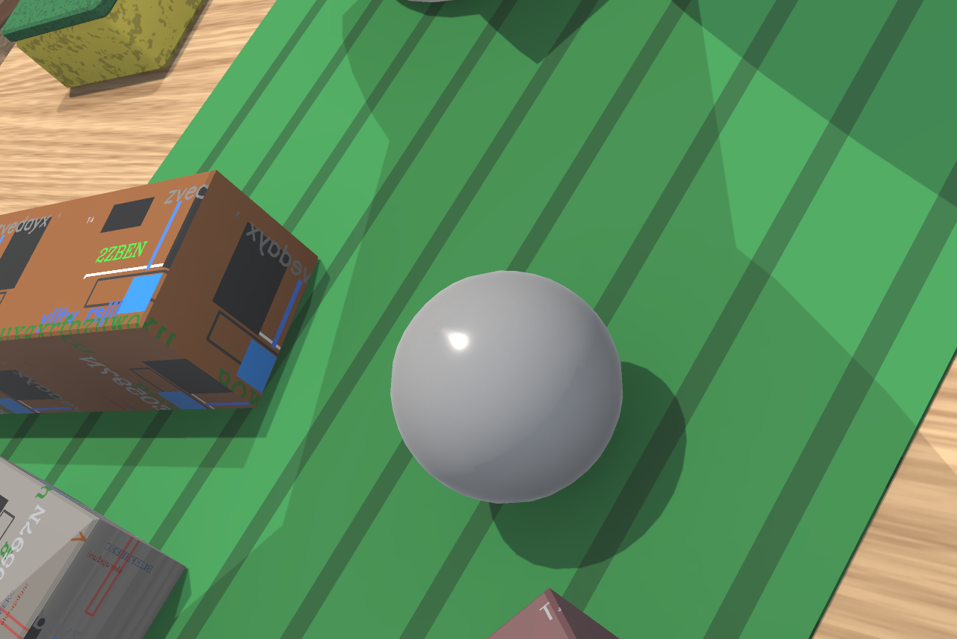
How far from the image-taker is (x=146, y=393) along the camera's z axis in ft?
1.078

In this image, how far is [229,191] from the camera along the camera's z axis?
0.311 metres

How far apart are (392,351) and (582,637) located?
12.7cm

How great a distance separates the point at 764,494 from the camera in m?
0.217

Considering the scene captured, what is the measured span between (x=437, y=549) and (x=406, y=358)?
48mm

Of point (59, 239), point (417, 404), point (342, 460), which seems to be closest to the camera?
point (417, 404)

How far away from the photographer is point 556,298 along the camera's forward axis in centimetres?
22.4

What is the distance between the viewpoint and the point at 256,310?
31.5 centimetres

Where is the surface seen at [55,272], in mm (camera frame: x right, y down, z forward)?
(-109, -12, 327)

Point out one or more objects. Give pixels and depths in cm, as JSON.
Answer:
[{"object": "ball", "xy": [506, 387], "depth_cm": 21.4}]

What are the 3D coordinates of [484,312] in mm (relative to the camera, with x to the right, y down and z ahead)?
(1, -1, 219)

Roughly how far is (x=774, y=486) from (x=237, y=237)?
6.02 inches

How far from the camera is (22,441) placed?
372 mm

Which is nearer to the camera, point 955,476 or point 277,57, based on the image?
point 955,476

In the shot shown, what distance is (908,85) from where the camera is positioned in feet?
0.810

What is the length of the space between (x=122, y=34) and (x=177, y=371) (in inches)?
7.22

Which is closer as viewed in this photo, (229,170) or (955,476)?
(955,476)

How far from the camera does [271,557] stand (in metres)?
0.281
